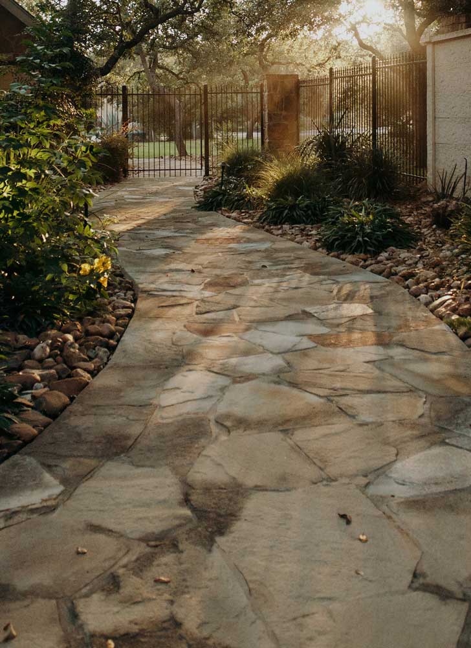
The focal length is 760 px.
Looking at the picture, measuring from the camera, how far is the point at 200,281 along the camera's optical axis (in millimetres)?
6582

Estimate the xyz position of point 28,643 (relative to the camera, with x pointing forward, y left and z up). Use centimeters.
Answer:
(204, 56, -86)

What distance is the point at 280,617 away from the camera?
2141mm

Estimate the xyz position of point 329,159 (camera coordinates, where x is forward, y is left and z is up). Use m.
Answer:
(12.36, -1.54, 2.68)

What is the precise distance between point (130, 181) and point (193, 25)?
1026 centimetres

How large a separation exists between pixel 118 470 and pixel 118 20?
18.3 metres

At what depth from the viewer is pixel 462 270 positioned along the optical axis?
6523 mm

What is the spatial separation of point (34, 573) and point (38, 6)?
58.8 feet

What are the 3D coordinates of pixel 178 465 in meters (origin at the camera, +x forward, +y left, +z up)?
(3.10, 0.23, -0.58)

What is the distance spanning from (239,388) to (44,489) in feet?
4.39

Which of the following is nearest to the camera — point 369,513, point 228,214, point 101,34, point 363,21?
point 369,513

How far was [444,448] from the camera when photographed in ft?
10.5

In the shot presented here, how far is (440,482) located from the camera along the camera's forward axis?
9.55 ft

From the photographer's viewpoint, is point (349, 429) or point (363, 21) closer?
point (349, 429)

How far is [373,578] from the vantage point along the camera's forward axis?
2.31 meters

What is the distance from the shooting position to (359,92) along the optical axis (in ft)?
44.1

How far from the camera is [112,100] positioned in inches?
681

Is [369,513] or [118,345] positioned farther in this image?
[118,345]

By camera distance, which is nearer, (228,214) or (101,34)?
(228,214)

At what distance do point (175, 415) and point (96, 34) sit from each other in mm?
17566

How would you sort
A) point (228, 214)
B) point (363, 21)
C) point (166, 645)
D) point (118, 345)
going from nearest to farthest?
point (166, 645) → point (118, 345) → point (228, 214) → point (363, 21)

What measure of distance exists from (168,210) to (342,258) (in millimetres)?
4611

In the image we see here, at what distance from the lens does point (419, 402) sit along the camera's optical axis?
3.74 metres
